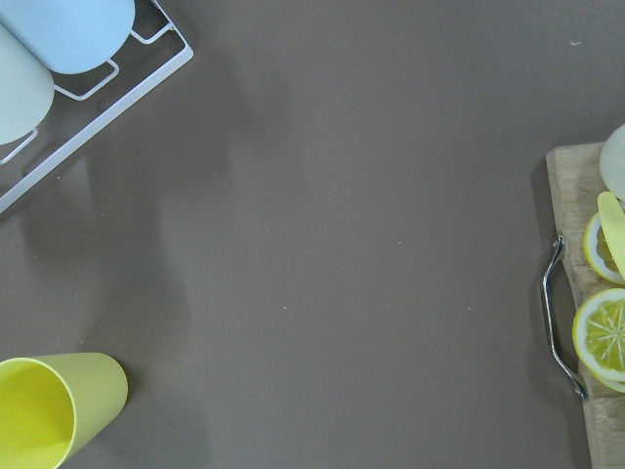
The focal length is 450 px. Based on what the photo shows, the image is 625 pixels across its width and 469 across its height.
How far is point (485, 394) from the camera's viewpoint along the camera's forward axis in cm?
32.6

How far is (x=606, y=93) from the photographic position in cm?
33.6

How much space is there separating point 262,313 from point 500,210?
0.195 meters

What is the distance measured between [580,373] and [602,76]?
0.716 ft

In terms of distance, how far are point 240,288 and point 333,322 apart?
7.7cm

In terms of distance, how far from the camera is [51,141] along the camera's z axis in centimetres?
38.5

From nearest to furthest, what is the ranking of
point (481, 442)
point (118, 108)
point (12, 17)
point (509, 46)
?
point (12, 17) < point (481, 442) < point (509, 46) < point (118, 108)

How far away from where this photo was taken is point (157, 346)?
359mm

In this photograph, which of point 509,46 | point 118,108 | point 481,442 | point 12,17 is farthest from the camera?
point 118,108

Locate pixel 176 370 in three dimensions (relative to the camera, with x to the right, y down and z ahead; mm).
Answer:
(-107, 104, 355)

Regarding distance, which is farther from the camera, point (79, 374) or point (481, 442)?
point (481, 442)

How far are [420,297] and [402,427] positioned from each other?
95mm

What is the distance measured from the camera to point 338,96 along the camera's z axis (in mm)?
359

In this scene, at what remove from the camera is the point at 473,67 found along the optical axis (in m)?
0.349

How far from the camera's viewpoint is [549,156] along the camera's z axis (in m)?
0.328

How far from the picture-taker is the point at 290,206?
35.6 cm

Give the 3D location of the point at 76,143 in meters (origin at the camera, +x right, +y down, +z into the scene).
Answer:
(-0.196, -0.078, 0.376)

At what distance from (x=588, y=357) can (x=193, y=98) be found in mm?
345

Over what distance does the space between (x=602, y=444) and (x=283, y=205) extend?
27.6 cm

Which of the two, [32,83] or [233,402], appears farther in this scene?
[233,402]

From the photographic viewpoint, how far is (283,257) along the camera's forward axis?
1.158 ft

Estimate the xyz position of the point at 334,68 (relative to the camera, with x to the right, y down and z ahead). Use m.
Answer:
(0.017, -0.134, 0.362)

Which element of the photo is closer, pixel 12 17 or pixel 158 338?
pixel 12 17
